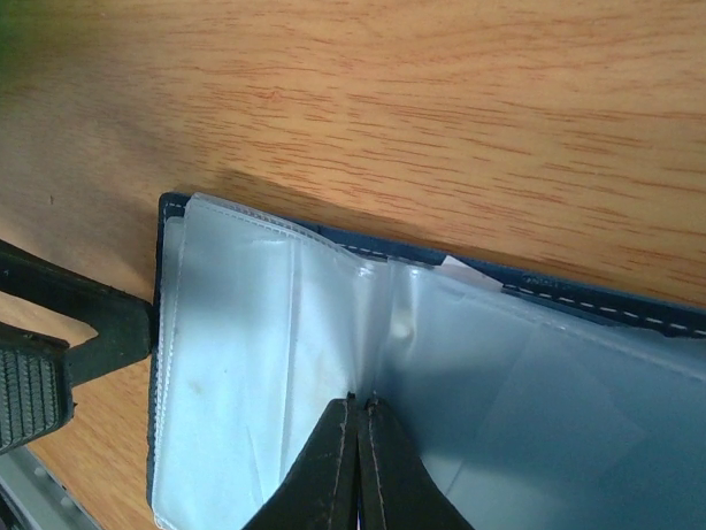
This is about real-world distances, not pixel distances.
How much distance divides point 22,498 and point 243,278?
0.227 m

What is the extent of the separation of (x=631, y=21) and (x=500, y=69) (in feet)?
0.064

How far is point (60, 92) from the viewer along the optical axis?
0.161 m

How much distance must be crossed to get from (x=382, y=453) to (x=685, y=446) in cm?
4.3

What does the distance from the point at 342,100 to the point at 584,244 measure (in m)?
0.055

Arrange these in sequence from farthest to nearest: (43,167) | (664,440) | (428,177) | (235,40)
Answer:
(43,167), (235,40), (428,177), (664,440)

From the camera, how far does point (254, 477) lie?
0.112m

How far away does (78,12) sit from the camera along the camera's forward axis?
14.9 cm

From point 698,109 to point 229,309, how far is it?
9.8cm

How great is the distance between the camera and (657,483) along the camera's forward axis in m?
0.065

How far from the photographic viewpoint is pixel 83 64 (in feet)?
0.495

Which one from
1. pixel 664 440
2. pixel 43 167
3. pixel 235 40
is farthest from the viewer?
pixel 43 167

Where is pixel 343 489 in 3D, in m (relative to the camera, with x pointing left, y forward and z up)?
(0.001, 0.062, -0.031)

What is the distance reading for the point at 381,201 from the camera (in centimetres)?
9.2

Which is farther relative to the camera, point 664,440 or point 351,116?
point 351,116

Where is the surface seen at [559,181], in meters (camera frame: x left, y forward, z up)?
(-0.034, 0.073, 0.014)

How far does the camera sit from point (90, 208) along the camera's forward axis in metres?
0.158

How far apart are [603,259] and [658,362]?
17 mm

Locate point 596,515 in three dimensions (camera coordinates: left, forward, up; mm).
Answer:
(-38, 71, -40)

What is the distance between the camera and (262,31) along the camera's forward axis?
105 mm

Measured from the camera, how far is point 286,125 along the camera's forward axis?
4.11 inches

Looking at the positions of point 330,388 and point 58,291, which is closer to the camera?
point 330,388
